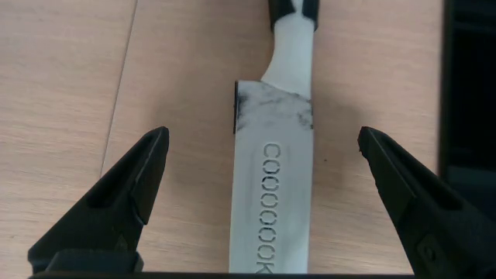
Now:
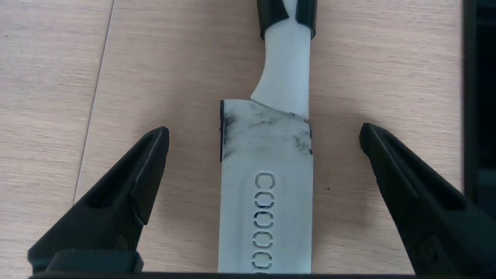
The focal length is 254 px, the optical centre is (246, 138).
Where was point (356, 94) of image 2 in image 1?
[350, 80]
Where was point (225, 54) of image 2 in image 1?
[238, 43]
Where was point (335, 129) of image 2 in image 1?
[332, 110]
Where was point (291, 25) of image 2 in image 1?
[298, 18]
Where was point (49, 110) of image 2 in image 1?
[80, 87]
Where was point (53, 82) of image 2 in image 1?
[84, 62]
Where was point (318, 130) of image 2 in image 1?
[317, 110]
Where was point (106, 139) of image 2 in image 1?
[131, 114]
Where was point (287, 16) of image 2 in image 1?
[294, 10]
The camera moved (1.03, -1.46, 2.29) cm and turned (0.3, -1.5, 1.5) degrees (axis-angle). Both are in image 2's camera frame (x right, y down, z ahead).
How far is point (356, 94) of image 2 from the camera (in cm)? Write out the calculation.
Same point in image 1: (350, 80)
Lens distortion: small
Corrected for the turn = (350, 80) rotated by (-0.3, 1.5, -1.5) degrees = (356, 78)
Shift in y = 78 - 94 = -16 px
Pixels from centre = 78 - 138 = -60 px
Depth = (focal length * move down - pixels from centre * move ahead) / shift = (254 * (-1.46) - (-60) * 2.29) / (-16) = (-370.84 - (-137.4)) / (-16) = -233.44 / (-16) = 14.6 cm
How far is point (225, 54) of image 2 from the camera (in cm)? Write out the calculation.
Same point in image 1: (238, 43)
Lens distortion: small
Corrected for the turn = (238, 43) rotated by (-0.3, 1.5, -1.5) degrees = (242, 45)
Shift in x = 242 - 225 = 17 px
Pixels from centre = 242 - 246 = -4 px
Depth = (focal length * move right - pixels from centre * move ahead) / shift = (254 * 1.03 - (-4) * 2.29) / 17 = (261.62 - (-9.16)) / 17 = 270.78 / 17 = 15.9 cm
